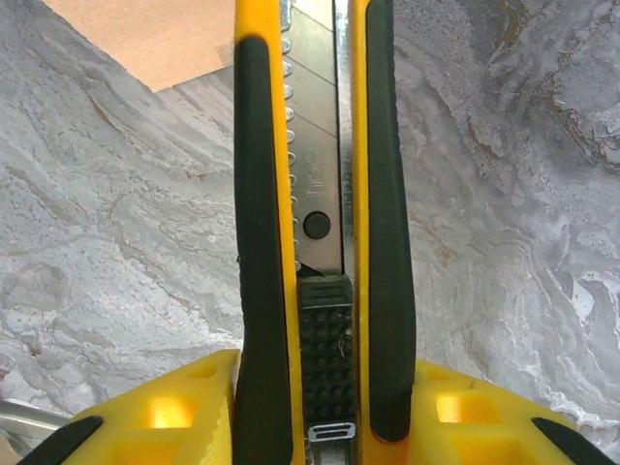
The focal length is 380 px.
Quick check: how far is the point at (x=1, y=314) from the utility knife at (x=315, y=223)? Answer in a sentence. The Euclidean distance from the point at (x=1, y=314) to the utility knife at (x=315, y=223) measures 23.4 cm.
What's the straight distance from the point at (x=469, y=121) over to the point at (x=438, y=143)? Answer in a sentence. distance from the point at (x=469, y=121) to the point at (x=438, y=143) is roughly 2.8 cm
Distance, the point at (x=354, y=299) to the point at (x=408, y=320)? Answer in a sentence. The segment joining the point at (x=354, y=299) and the point at (x=408, y=320) has a length of 1.1 cm.
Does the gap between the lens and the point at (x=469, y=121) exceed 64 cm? No.
